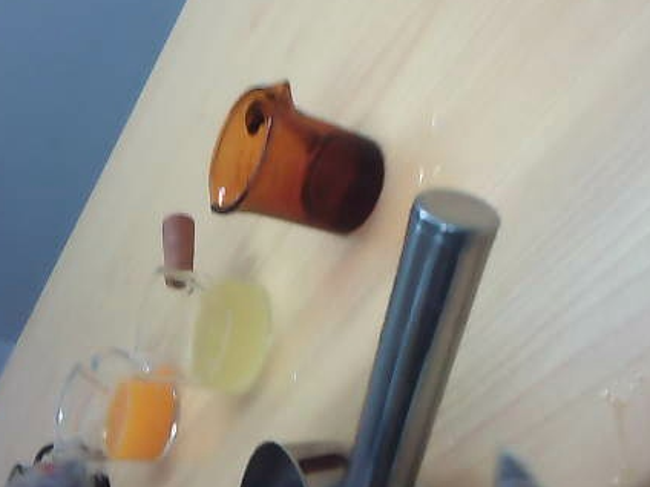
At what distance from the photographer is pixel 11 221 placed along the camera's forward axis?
87.06 inches

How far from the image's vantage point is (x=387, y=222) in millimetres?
304

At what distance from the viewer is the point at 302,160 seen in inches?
11.49

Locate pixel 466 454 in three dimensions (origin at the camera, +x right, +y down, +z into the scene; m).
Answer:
(0.047, 0.070, 0.236)

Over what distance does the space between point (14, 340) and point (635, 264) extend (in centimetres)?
278.5

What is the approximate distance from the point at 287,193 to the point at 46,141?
1.903 m

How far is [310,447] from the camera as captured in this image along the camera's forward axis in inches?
8.77

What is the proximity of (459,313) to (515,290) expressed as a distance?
87 mm

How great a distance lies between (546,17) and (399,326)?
0.150 metres

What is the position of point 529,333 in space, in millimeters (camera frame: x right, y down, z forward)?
(66, 29, 223)

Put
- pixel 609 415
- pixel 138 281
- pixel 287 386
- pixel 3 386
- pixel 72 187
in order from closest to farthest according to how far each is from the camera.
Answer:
1. pixel 609 415
2. pixel 287 386
3. pixel 138 281
4. pixel 3 386
5. pixel 72 187

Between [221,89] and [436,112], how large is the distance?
0.280 meters

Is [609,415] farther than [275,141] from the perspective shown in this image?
No

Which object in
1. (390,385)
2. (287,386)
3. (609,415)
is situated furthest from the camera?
(287,386)

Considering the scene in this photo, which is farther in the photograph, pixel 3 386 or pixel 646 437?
pixel 3 386

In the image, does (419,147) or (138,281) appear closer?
(419,147)

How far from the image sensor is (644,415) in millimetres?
184

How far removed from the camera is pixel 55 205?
2201 mm

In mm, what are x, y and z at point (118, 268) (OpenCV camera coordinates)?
(-188, 23, 652)

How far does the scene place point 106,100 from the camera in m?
1.950

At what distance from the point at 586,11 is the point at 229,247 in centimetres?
27.5

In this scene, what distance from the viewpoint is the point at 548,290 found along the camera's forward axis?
0.723ft

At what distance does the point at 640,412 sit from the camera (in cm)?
18.5
